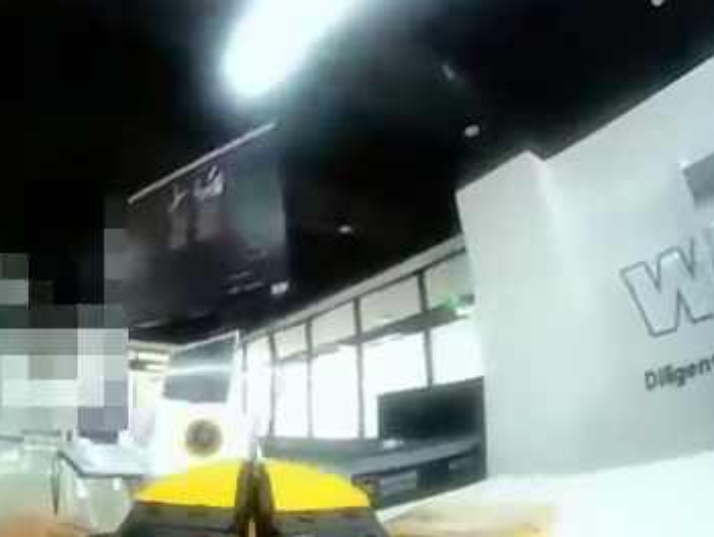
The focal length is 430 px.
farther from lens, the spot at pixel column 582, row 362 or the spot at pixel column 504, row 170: The spot at pixel column 504, row 170
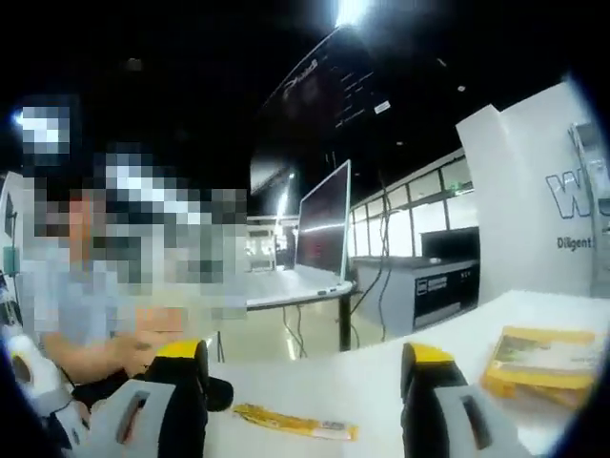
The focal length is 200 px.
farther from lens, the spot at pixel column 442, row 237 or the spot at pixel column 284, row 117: The spot at pixel column 442, row 237
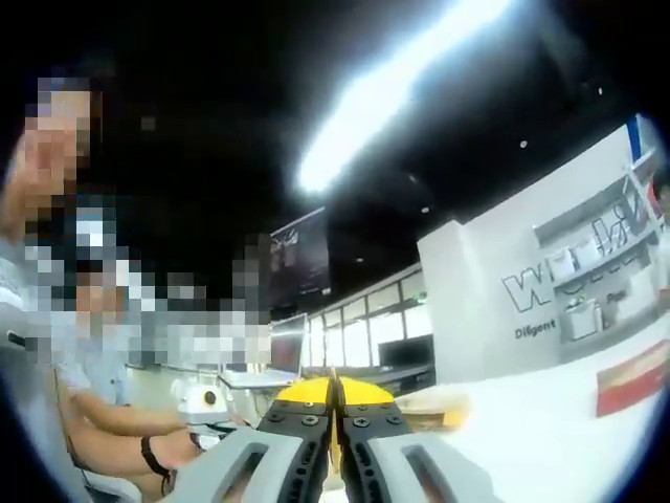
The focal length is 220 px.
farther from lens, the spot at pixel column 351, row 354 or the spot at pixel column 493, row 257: The spot at pixel column 351, row 354
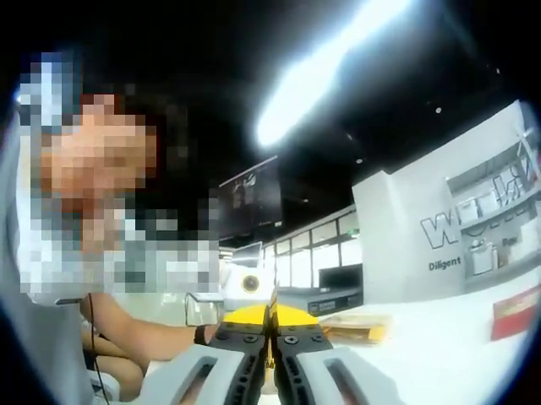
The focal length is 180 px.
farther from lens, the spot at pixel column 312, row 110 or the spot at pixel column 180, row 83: The spot at pixel column 312, row 110
